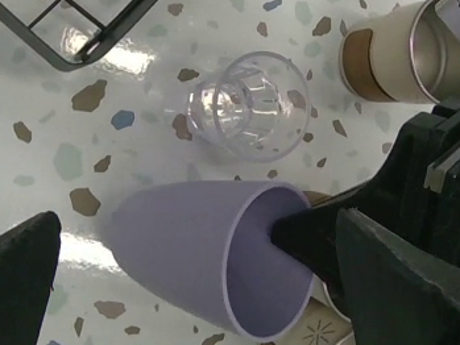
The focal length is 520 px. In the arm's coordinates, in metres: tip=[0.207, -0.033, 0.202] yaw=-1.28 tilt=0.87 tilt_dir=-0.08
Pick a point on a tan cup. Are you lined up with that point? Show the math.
Tan cup: pixel (401, 55)
Spot straight below the gripper: (89, 158)
Error right in the picture ≈ 0.186 m
Error up in the picture ≈ 0.066 m
Picture right, in the arm's axes = (cos(yaw), sin(yaw)) = (cos(-1.28), sin(-1.28)) = (0.287, -0.958)
Picture up, in the arm's axes = (-sin(yaw), cos(yaw)) = (0.958, 0.287)
Move = error right · picture right + error up · picture up = 0.186 · (0.287, -0.958) + 0.066 · (0.958, 0.287) = (0.117, -0.159) m
Goal = tip + move = (0.207, -0.033) + (0.117, -0.159) = (0.324, -0.192) m
Length of the move = √(0.117² + (-0.159)²) = 0.197 m
Lined up (within 0.02 m)? 0.197 ≥ 0.02, so no
